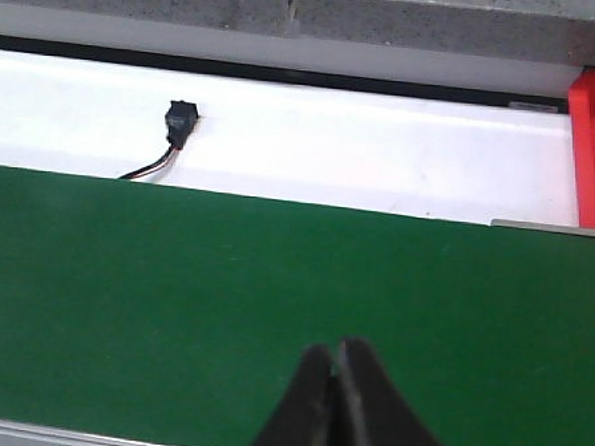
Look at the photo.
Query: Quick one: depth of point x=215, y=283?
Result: 14 in
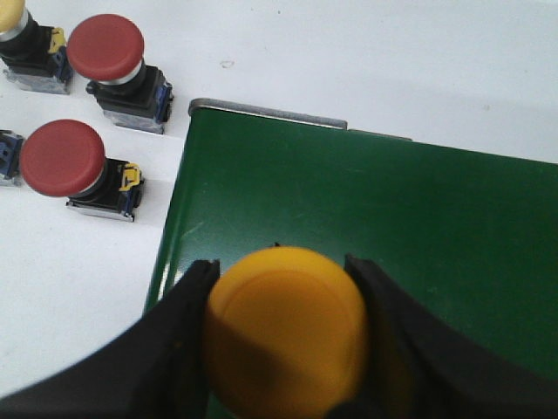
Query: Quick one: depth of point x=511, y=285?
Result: 8 in
